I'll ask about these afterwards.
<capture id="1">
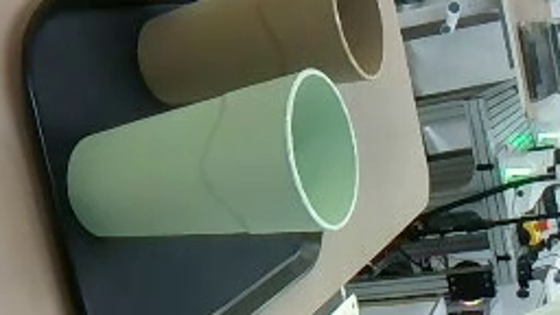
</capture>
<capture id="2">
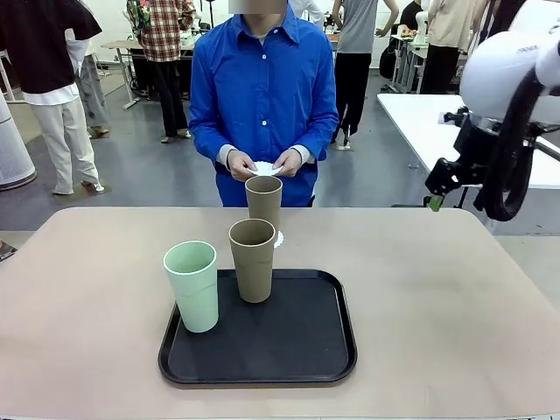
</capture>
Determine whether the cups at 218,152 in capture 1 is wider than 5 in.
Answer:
no
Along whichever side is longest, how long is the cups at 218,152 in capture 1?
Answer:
6.7 in
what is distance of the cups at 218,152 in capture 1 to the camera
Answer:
15.9 in
